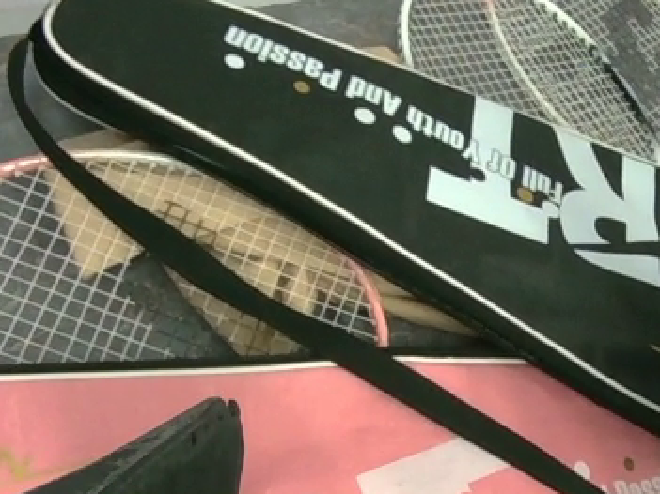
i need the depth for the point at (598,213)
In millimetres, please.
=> 518 millimetres
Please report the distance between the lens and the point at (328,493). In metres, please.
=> 0.409 metres
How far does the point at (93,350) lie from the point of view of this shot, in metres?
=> 0.432 metres
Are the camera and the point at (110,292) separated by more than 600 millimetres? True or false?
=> False
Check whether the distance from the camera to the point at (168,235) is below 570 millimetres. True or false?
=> True
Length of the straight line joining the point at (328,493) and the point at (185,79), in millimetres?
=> 230 millimetres
